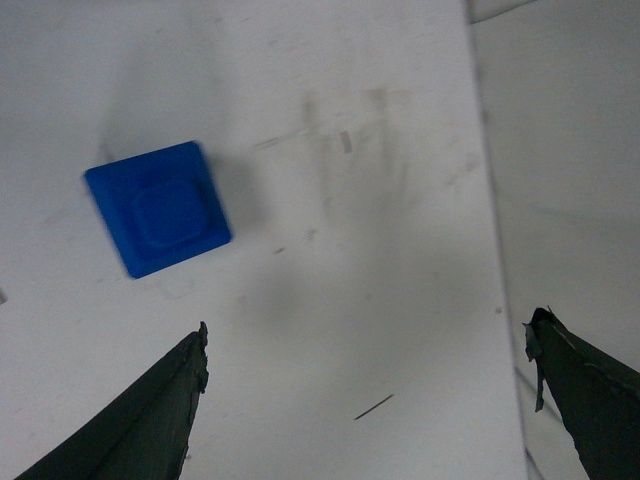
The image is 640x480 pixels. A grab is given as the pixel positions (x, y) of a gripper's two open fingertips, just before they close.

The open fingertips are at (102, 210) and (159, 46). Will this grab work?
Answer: No

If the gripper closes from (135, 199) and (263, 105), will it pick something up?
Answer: No

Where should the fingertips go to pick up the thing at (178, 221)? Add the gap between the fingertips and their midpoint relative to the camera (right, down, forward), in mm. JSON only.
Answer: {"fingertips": [[81, 233], [229, 184]], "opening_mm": 79, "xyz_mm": [-84, -20, 210]}

